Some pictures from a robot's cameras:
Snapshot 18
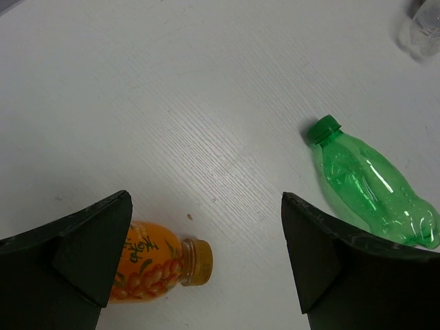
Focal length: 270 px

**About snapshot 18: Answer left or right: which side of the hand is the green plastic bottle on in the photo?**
Right.

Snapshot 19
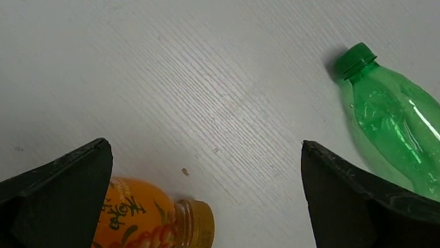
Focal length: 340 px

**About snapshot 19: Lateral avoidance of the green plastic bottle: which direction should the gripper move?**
Left.

